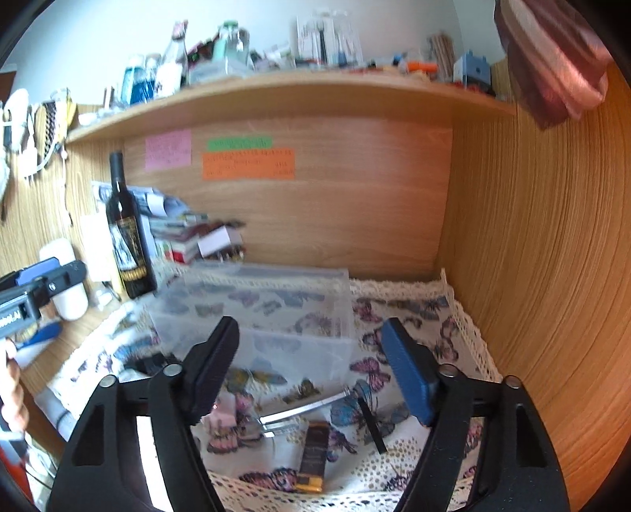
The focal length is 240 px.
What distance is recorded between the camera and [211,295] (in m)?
0.427

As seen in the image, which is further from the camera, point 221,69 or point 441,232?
point 441,232

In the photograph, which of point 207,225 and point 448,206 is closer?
point 448,206

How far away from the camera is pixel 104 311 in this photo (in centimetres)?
35.2

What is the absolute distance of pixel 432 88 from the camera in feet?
0.629

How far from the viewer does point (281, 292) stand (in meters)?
0.448

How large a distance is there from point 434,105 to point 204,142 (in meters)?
0.445

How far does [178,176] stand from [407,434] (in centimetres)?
62.4

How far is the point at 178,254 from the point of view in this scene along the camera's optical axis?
43.8cm

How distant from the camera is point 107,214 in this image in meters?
0.328

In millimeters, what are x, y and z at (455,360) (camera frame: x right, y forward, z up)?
(209, 284, -143)

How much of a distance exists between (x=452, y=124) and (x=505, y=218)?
0.713 feet

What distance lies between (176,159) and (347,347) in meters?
0.528

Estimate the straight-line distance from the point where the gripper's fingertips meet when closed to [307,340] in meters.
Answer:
0.122

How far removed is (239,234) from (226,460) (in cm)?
44.6

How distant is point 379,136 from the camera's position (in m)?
0.410

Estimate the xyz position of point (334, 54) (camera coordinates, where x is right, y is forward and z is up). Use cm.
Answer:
(4.5, 32.3, 37.6)

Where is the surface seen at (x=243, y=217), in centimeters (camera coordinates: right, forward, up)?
(-14.5, 51.1, 9.6)

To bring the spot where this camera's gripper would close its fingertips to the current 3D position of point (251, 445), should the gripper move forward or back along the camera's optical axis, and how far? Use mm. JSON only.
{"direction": "forward", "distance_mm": 53}

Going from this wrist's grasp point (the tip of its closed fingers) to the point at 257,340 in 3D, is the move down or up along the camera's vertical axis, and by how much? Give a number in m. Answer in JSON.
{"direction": "down", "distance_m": 0.050}

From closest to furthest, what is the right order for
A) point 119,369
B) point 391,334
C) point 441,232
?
point 391,334 → point 119,369 → point 441,232

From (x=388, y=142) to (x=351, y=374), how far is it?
0.406m

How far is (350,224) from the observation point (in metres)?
0.489

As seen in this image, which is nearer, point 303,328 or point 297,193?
point 303,328

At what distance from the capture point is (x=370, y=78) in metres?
0.199

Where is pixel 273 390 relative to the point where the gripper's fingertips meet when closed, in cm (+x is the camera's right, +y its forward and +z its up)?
(-4.3, 12.0, -11.2)

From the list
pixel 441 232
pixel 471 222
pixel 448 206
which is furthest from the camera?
pixel 441 232
